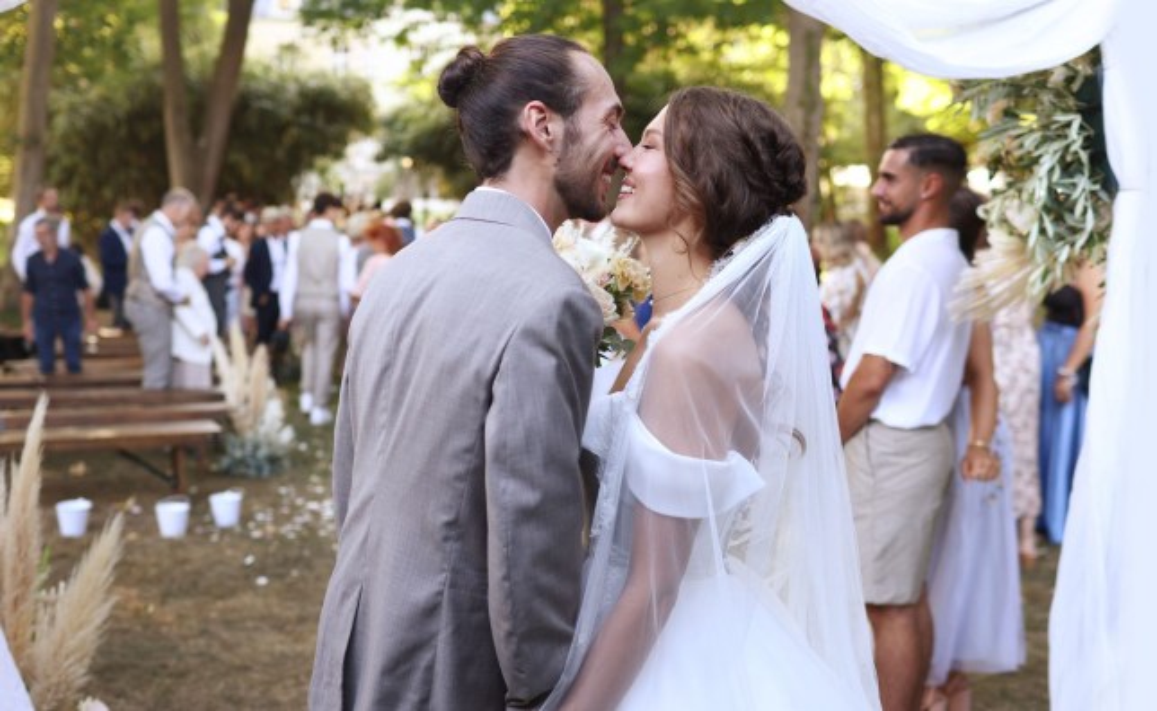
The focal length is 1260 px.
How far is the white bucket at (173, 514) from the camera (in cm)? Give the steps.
Opposite edges: (173, 496), (172, 538)
Real size ≈ 26.7 cm
Apparent size = √((173 − 172)² + (538 − 496)²) = 42 px
Depth = focal length × real size / apparent size = 1260 × 26.7 / 42 = 801.0 cm
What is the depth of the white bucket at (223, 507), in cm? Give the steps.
Opposite edges: (226, 489), (226, 528)
Real size ≈ 25.2 cm
Apparent size = 528 − 489 = 39 px
Depth = focal length × real size / apparent size = 1260 × 25.2 / 39 = 814.2 cm
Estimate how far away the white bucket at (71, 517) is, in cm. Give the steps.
Opposite edges: (74, 498), (74, 537)
Real size ≈ 24.5 cm
Apparent size = 537 − 498 = 39 px
Depth = focal length × real size / apparent size = 1260 × 24.5 / 39 = 791.5 cm
